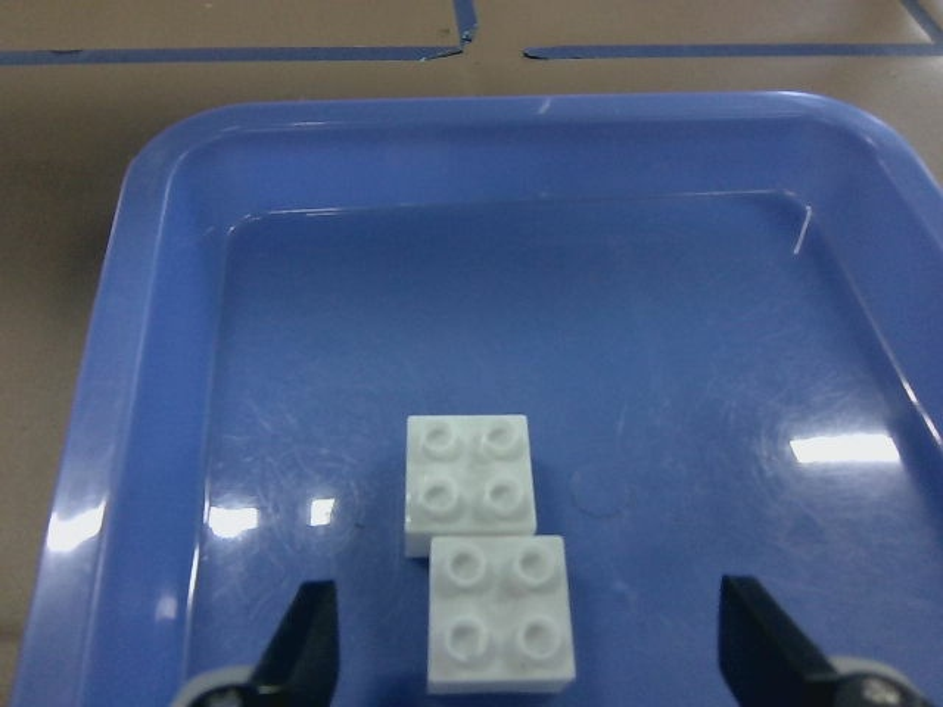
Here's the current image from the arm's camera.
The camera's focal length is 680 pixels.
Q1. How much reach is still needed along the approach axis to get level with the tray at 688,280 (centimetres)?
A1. I'd say 8.7cm.

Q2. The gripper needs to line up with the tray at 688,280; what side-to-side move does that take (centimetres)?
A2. 6.3cm right, more or less.

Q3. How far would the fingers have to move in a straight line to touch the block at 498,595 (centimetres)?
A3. The gap is 0.8cm.

